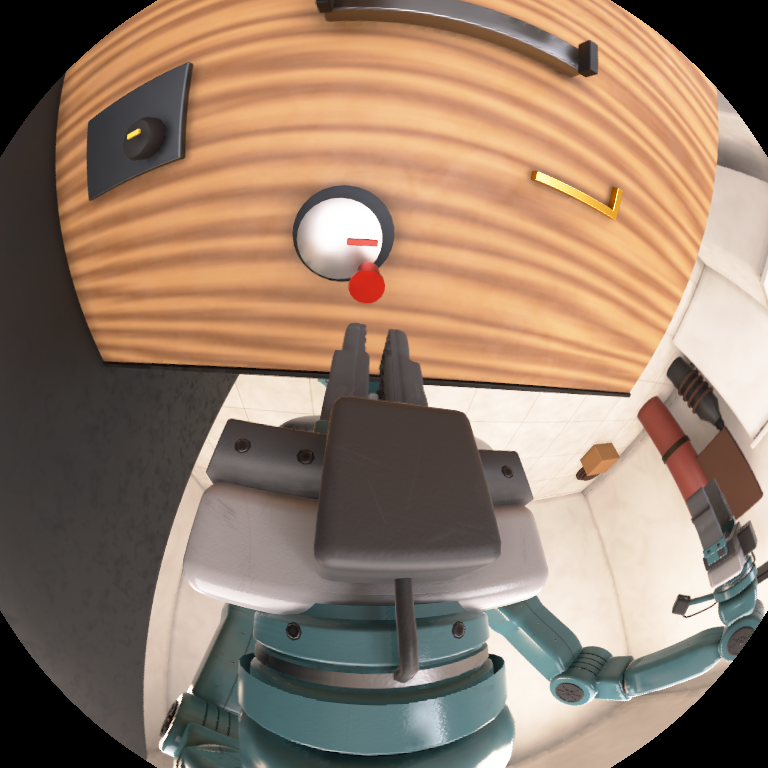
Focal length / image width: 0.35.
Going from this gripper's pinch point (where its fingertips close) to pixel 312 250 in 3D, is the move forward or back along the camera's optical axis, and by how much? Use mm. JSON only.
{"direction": "forward", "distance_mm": 53}

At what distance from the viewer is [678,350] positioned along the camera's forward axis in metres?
1.35

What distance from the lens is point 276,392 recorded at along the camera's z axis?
5.151 feet

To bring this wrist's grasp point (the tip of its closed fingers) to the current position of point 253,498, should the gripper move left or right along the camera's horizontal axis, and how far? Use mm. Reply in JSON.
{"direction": "left", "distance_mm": 24}

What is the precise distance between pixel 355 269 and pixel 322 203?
0.07m

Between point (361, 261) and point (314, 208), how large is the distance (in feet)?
0.21

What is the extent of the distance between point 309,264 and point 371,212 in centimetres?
7.3

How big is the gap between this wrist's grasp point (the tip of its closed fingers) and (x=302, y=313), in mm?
182

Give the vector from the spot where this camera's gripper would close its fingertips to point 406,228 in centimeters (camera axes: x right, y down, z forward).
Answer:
(2.9, -13.6, 8.4)

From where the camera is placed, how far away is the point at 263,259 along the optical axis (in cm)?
25.4

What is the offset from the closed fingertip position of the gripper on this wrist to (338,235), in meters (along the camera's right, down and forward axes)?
(-0.032, -0.103, 0.044)

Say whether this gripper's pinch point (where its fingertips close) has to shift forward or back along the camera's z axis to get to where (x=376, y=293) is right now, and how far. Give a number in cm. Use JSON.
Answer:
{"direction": "forward", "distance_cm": 4.2}

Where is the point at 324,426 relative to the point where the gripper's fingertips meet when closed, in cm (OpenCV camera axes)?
(-1.3, 3.6, -7.1)

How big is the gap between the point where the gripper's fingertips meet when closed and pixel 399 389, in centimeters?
5.3

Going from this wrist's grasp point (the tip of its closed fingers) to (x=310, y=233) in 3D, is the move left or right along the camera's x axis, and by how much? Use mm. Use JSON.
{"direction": "left", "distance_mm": 57}

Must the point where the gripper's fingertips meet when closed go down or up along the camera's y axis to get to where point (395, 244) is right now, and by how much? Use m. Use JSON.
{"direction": "up", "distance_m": 0.122}

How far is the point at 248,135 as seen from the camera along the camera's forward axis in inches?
6.29

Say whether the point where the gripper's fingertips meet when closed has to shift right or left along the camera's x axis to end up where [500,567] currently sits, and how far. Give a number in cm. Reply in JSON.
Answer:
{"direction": "right", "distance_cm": 3.5}

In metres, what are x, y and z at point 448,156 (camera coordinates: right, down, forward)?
(0.062, -0.219, 0.189)

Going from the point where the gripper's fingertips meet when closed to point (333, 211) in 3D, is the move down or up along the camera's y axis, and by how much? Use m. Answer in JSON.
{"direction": "up", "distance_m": 0.121}
